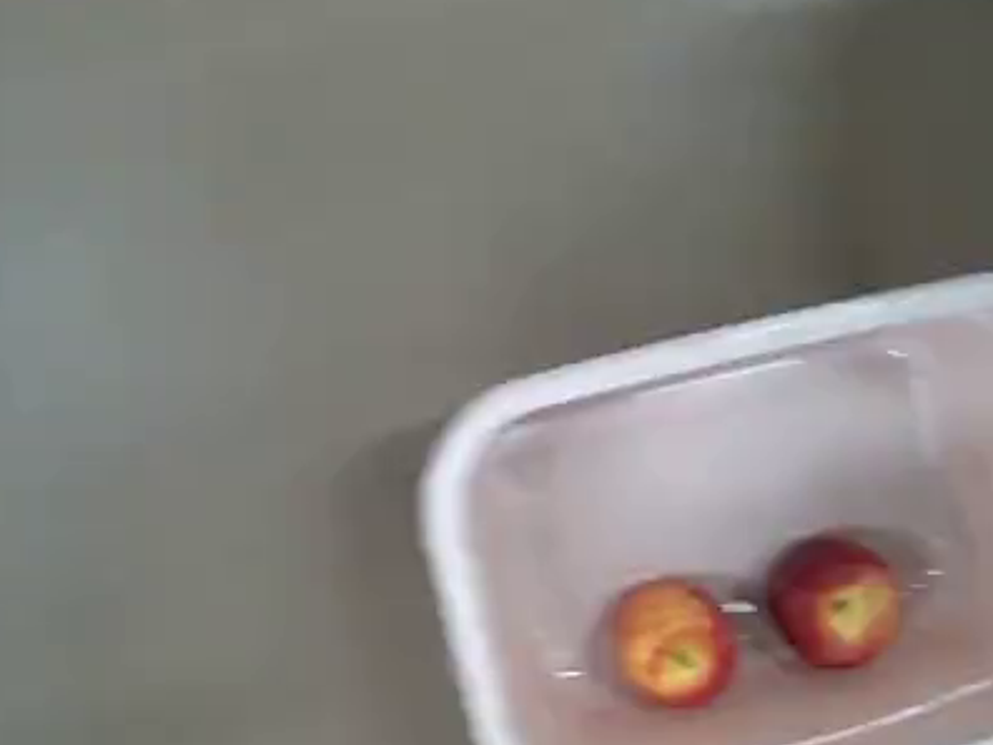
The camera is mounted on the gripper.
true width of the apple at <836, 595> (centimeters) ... 7
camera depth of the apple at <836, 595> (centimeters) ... 53
